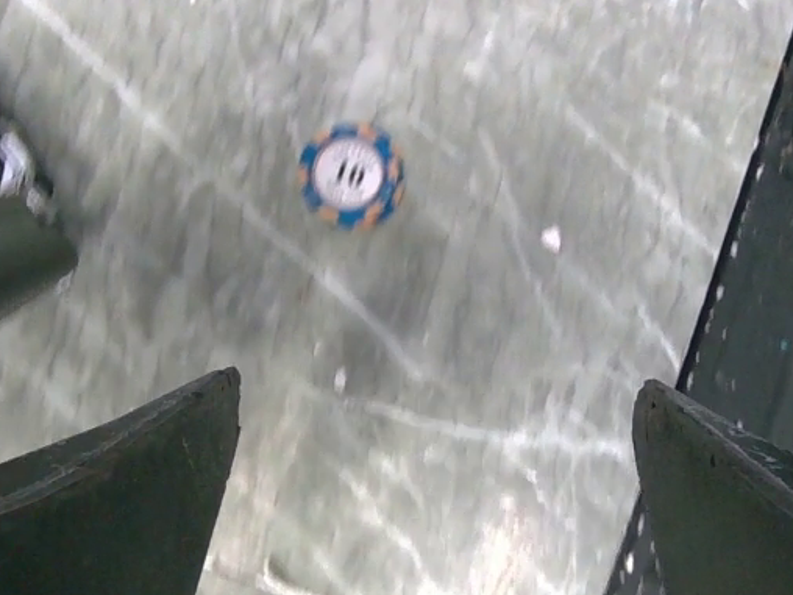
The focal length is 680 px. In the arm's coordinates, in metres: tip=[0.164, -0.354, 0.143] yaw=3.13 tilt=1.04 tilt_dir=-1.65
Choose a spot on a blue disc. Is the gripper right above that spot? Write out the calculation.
Blue disc: at (350, 164)
Spot straight below the gripper: (410, 399)
Offset right in the image ≈ -0.027 m
Offset up in the image ≈ 0.094 m
Image right, in the arm's axes = (cos(yaw), sin(yaw)) = (cos(3.13), sin(3.13)) = (-1.000, 0.012)
Image up, in the arm's axes = (-sin(yaw), cos(yaw)) = (-0.012, -1.000)
Move = offset right * image right + offset up * image up = -0.027 * (-1.000, 0.012) + 0.094 * (-0.012, -1.000) = (0.026, -0.094) m
Target = tip + move = (0.164, -0.354) + (0.026, -0.094) = (0.190, -0.448) m
Distance to move = sqrt(0.026^2 + (-0.094)^2) = 0.098 m
Lined up (within 0.02 m)? 0.098 >= 0.02, so no
